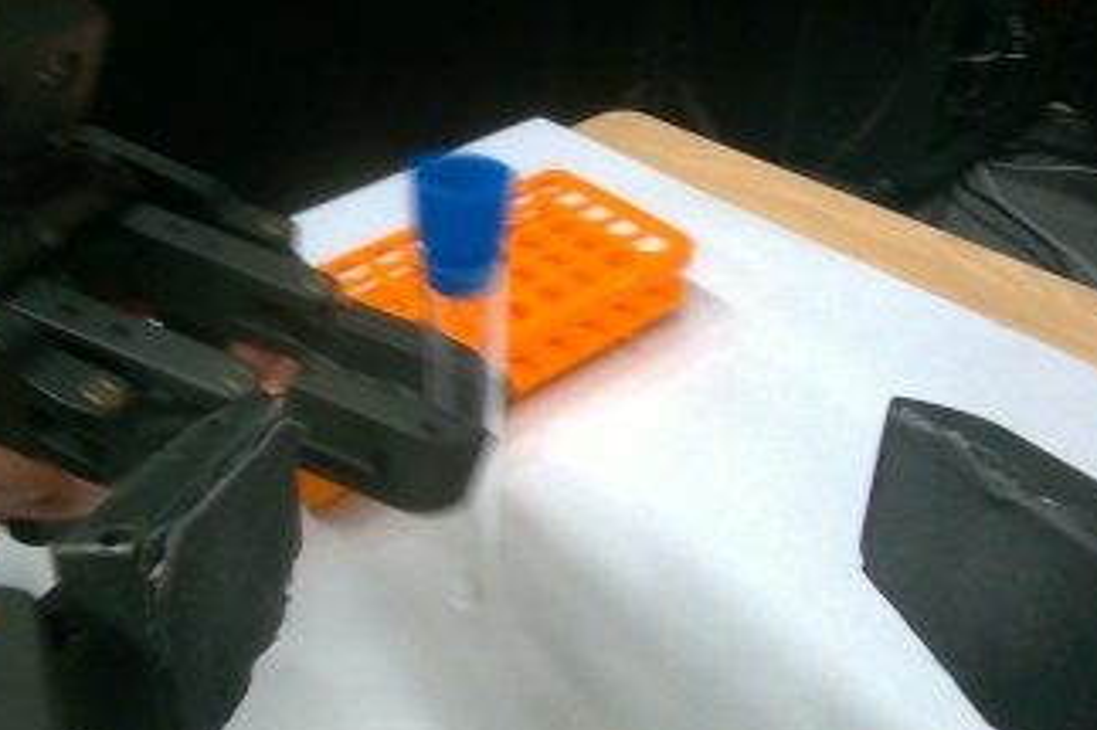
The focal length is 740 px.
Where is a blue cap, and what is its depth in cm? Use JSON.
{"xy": [463, 181], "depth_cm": 11.8}
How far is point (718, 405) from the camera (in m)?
0.366
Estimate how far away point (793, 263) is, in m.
0.446
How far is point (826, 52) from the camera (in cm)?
139.4
